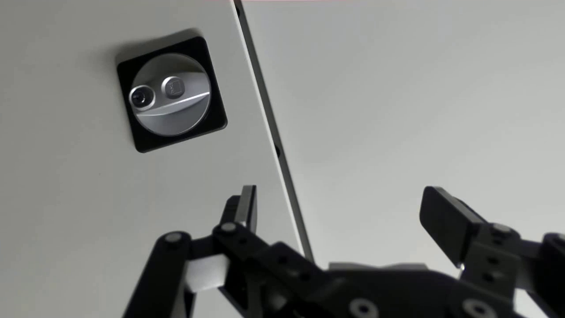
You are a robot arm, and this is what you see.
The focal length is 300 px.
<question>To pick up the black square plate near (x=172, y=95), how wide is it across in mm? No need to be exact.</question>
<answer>89</answer>
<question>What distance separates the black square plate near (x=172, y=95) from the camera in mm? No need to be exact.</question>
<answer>267</answer>
